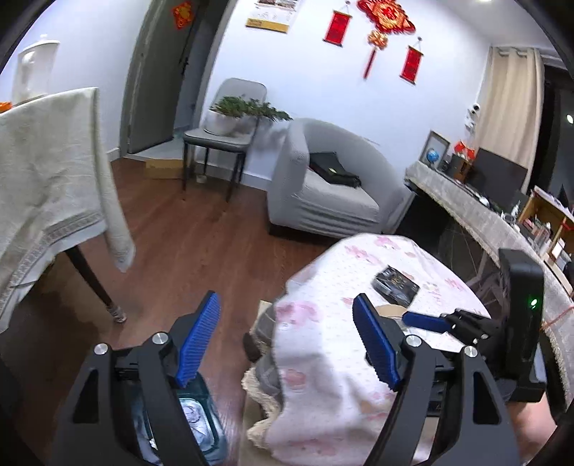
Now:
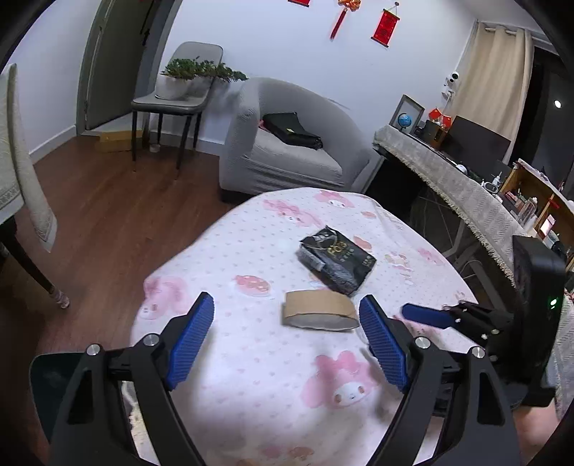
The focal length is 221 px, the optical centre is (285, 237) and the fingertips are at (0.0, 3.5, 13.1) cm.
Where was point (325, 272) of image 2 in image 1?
[391, 295]
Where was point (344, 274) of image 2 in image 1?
[402, 296]
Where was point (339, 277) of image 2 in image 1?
[400, 298]
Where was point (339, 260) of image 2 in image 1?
[399, 287]
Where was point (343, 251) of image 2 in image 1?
[401, 282]
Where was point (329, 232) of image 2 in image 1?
[391, 270]
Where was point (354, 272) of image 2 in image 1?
[408, 295]
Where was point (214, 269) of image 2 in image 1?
[329, 293]
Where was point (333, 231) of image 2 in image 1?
[393, 269]
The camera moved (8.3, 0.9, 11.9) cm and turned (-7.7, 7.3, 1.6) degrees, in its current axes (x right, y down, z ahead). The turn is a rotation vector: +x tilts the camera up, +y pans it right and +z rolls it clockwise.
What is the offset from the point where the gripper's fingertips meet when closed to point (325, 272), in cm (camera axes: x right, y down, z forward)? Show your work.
Same point in image 1: (391, 295)
Lens distortion: too large to triangulate
Estimated depth ≈ 20.3 cm
Right of the camera = (x - centre x) · depth / focal length = (325 - 285) · 20.3 / 221 = 3.7 cm
Down from the camera = (y - centre y) · depth / focal length = (272 - 237) · 20.3 / 221 = 3.2 cm
Offset = (right, down, depth) - fingertips = (3.7, 3.2, 20.3) - (0.0, 3.5, 13.1) = (3.7, -0.3, 7.2) cm
If I closed now, would that point be between the fingertips? no
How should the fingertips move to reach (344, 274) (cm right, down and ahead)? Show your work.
Same point in image 1: (402, 296)
Lens distortion: too large to triangulate
Estimated depth ≈ 19.7 cm
Right of the camera ≈ 5.5 cm
Down from the camera ≈ 3.4 cm
Offset = (right, down, depth) - fingertips = (5.5, 3.4, 19.7) - (0.0, 3.5, 13.1) = (5.5, -0.1, 6.6) cm
If I closed now, would that point be between the fingertips? no
